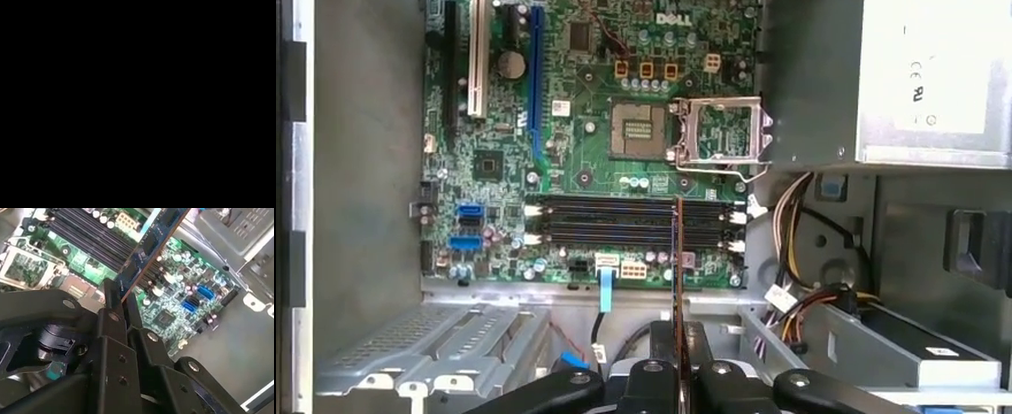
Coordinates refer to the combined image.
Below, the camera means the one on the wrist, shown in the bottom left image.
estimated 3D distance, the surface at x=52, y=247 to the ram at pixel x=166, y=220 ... 21.3 cm
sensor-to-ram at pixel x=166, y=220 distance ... 14.3 cm
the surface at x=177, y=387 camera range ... 9.0 cm
